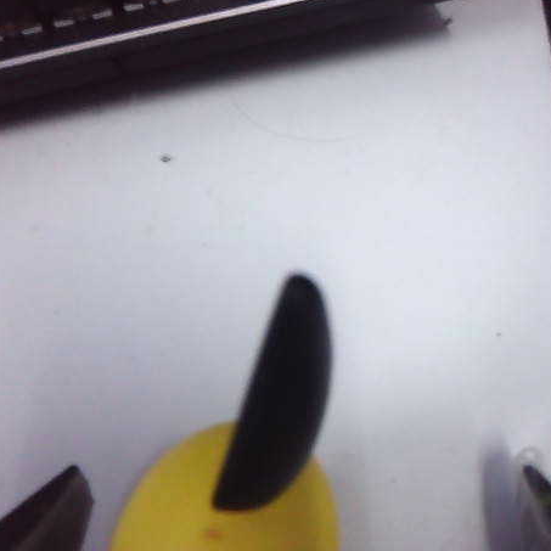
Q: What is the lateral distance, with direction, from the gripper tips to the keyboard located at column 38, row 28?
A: left: 3.0 in
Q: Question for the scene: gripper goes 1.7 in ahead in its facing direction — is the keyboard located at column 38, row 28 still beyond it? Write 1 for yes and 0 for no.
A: 1
